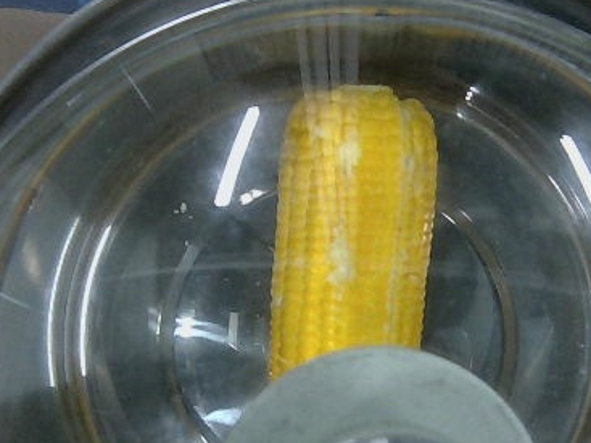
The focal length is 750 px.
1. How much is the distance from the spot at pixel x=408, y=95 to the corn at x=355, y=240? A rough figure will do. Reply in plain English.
The 3D distance between the spot at pixel x=408, y=95 and the corn at x=355, y=240 comes to 48 millimeters.
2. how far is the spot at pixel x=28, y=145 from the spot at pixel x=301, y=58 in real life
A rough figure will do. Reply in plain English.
From the spot at pixel x=301, y=58 to the spot at pixel x=28, y=145 it is 76 millimeters.
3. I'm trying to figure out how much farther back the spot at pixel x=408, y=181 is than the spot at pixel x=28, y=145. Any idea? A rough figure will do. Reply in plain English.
The depth offset of the spot at pixel x=408, y=181 relative to the spot at pixel x=28, y=145 is 43 millimeters.
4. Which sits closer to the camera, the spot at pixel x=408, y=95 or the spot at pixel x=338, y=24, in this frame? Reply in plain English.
Between the spot at pixel x=408, y=95 and the spot at pixel x=338, y=24, the one more in the foreground is the spot at pixel x=338, y=24.
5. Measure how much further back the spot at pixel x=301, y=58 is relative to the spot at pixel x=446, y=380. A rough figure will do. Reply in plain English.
Taking the spot at pixel x=446, y=380 as the reference, the spot at pixel x=301, y=58 is farther away by 66 millimeters.
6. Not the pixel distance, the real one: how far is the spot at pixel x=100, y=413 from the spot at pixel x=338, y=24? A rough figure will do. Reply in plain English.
The straight-line distance between the spot at pixel x=100, y=413 and the spot at pixel x=338, y=24 is 148 millimeters.
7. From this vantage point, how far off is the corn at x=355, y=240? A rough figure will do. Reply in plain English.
In this image, the depth of the corn at x=355, y=240 is roughly 226 millimeters.
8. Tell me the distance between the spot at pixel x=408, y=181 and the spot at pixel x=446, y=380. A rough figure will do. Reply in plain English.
The actual distance between the spot at pixel x=408, y=181 and the spot at pixel x=446, y=380 is close to 94 millimeters.
